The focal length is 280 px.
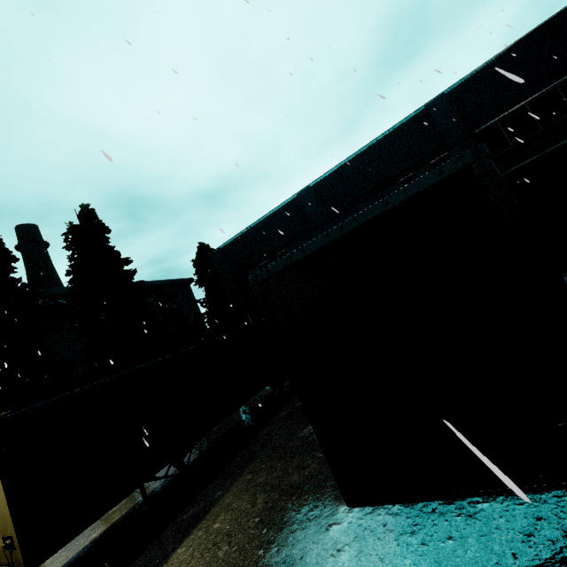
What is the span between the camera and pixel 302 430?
8.23m

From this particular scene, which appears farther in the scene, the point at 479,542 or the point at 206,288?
the point at 206,288

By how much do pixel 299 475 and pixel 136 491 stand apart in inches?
270

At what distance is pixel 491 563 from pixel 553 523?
0.78m

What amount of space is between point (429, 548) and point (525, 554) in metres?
0.92

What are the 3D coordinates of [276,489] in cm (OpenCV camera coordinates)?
(-14, 421, 579)

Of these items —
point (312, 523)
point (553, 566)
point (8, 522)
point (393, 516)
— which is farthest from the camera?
point (8, 522)

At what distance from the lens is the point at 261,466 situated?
711cm

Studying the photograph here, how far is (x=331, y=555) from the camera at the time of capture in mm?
3705

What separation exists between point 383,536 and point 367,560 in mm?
361

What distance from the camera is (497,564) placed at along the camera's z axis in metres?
2.77

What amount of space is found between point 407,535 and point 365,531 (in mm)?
588

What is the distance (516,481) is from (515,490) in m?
2.00

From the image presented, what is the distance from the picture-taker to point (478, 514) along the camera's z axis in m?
3.36

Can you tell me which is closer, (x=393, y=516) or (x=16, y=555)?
(x=393, y=516)

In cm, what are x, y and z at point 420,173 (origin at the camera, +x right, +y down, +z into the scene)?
(112, -90, 232)

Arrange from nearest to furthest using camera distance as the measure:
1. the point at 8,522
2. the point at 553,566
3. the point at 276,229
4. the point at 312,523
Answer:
the point at 553,566, the point at 312,523, the point at 8,522, the point at 276,229

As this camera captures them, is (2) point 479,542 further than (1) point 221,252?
No

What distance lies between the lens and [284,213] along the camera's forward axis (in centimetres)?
1861

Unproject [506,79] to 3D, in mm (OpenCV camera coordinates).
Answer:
(10285, -9426, 13086)

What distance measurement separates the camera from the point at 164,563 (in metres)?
5.06

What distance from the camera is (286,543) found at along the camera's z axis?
425 cm

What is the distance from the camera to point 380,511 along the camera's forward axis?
13.3 ft
